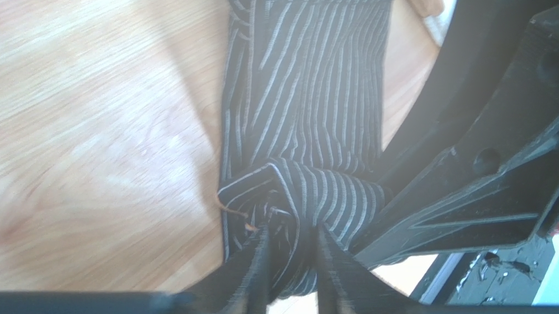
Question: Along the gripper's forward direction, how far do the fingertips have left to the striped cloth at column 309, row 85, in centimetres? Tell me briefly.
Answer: Estimated 6.1 cm.

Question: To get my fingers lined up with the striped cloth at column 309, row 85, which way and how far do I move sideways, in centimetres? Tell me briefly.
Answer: 0.7 cm right.

